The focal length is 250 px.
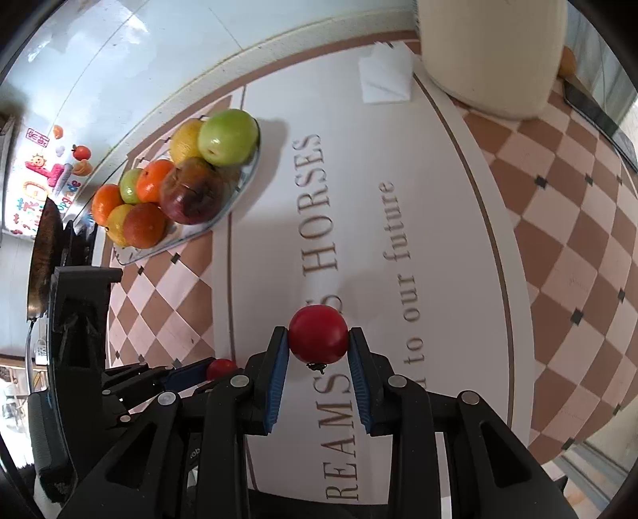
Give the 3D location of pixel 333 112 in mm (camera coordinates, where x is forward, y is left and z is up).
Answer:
(223, -17, 169)

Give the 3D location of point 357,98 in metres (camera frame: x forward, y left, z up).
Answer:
(0.218, -0.043, 0.189)

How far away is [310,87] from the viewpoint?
24.4cm

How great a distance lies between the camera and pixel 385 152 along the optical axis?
0.639ft

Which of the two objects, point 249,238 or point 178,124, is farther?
point 178,124

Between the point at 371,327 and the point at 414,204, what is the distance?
0.330ft

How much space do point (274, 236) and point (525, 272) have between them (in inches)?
8.37

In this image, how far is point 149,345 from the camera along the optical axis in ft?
0.81

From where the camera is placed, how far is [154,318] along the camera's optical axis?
251 mm

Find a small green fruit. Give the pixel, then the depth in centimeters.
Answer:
(130, 185), 24.9 centimeters

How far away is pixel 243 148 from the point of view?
18.7 cm

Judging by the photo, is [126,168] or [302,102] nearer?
[302,102]

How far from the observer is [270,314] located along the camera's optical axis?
0.655ft

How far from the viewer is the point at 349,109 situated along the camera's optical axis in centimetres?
21.7

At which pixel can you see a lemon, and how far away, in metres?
(118, 223), 0.234 metres

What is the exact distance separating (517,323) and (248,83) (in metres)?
0.45

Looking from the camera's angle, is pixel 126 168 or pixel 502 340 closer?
pixel 502 340

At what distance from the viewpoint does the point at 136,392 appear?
0.13 meters

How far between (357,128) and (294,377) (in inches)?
9.12
